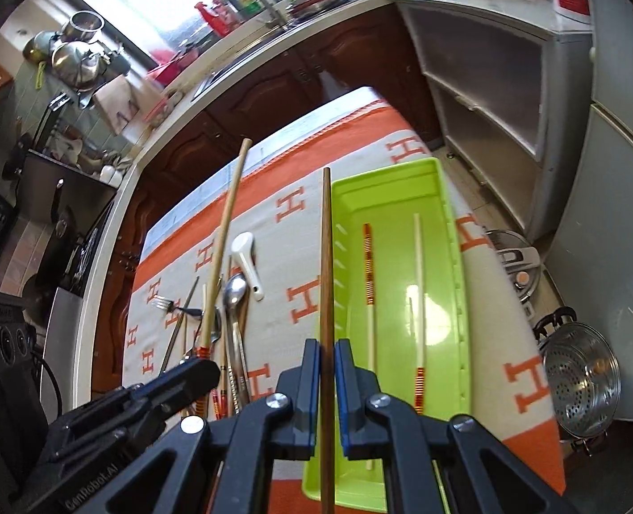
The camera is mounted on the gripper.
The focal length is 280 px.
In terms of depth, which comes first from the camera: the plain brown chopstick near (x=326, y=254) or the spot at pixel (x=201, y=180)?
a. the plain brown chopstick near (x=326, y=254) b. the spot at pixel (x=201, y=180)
a
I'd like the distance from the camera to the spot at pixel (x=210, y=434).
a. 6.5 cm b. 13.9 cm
a
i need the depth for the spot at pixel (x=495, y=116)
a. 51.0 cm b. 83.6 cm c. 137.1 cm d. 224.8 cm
a
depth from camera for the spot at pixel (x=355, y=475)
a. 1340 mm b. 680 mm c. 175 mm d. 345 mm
c
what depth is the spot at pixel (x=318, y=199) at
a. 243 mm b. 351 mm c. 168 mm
b
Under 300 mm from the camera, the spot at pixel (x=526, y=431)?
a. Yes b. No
a
